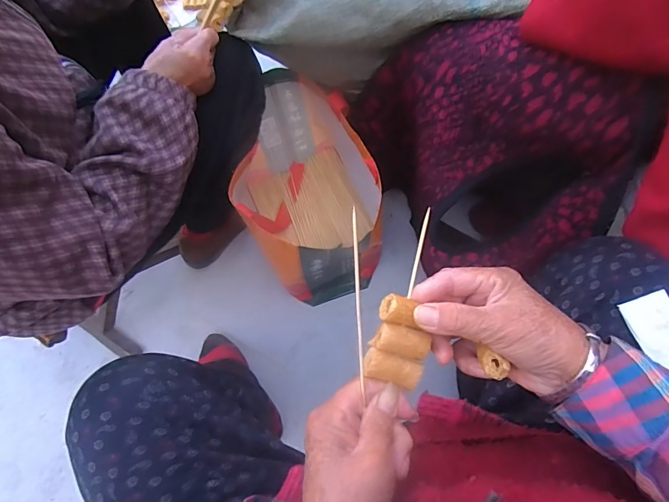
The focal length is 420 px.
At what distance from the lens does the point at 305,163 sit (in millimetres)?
840

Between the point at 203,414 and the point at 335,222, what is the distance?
490mm

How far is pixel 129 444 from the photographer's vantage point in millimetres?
346

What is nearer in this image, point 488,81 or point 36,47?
point 36,47

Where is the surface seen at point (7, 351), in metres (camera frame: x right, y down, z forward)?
(-0.635, 0.194, 0.816)

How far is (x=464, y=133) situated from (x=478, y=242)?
0.421m

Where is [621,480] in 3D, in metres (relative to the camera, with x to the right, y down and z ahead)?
(0.194, 0.155, 0.284)

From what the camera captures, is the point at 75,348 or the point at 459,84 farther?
the point at 75,348

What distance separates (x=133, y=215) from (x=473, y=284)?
346mm

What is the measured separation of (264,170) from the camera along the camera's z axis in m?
0.836

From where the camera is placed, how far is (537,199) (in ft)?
2.503

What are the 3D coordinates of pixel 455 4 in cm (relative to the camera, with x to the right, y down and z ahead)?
(13.2, -26.9, 45.9)

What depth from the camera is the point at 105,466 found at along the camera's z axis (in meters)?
0.341

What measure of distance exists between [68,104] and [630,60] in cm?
52.9

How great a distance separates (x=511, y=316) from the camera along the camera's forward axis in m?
0.276

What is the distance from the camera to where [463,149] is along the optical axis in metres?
0.521

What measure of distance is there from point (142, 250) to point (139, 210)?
4.9 centimetres

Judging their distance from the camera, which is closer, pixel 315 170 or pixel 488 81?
pixel 488 81

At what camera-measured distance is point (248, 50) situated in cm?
55.0

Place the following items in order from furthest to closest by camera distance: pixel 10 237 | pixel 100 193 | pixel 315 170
pixel 315 170
pixel 100 193
pixel 10 237

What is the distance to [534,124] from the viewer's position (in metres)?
0.463

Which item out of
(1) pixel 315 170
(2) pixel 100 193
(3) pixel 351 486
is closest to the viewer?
(3) pixel 351 486

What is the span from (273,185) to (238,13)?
0.352 meters
